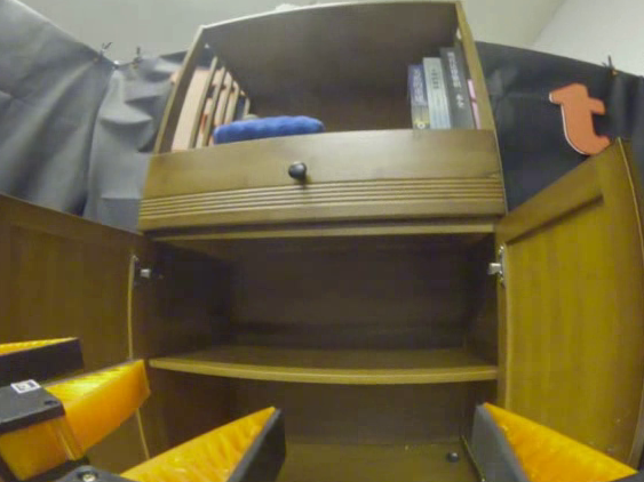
[INFO] lens-to-point at column 511, row 280 distance (meters): 0.416
[INFO] the point at column 358, row 444 z-depth (meters): 0.729
[INFO] lens-to-point at column 251, row 126 distance (meters): 0.579
[INFO] farther item, the point at column 193, row 410 vs the point at column 396, row 25: point at column 396, row 25
[INFO] which nearer the point at column 491, row 360 vs the point at column 362, row 455: point at column 491, row 360
[INFO] 3D dist the point at column 193, row 410 to the point at column 396, row 25 (meters): 1.014
